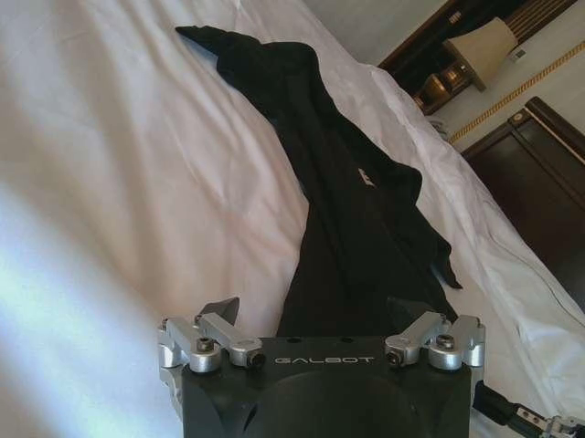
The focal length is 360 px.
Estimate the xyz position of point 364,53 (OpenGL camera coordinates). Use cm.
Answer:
(69.4, 170.4, -355.8)

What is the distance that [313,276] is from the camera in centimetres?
31.1

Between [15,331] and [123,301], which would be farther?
[123,301]

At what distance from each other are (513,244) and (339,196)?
901 millimetres

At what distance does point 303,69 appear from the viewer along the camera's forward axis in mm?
593

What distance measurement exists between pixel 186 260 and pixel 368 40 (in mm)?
3802

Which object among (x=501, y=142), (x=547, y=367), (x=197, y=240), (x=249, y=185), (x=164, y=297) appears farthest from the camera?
(x=501, y=142)

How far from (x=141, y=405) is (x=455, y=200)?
1092mm

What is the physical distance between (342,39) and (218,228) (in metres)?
3.636

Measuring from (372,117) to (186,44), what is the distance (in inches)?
24.20

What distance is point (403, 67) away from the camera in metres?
3.523

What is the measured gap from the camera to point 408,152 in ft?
3.629

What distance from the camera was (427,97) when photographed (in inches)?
100.03

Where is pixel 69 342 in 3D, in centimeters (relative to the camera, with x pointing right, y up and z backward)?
(-9.7, -5.1, -15.4)

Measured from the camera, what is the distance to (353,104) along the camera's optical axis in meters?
0.894

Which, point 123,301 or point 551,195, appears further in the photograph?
point 551,195

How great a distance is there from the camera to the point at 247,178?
12.76 inches

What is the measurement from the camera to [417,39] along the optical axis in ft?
11.059

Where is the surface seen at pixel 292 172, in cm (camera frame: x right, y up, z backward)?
(-0.3, 5.7, -40.1)

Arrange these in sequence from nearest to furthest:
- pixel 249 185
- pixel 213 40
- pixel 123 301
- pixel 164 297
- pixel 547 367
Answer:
pixel 123 301 < pixel 164 297 < pixel 249 185 < pixel 213 40 < pixel 547 367

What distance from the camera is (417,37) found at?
3362 millimetres

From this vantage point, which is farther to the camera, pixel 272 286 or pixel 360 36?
pixel 360 36

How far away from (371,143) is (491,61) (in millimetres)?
2160
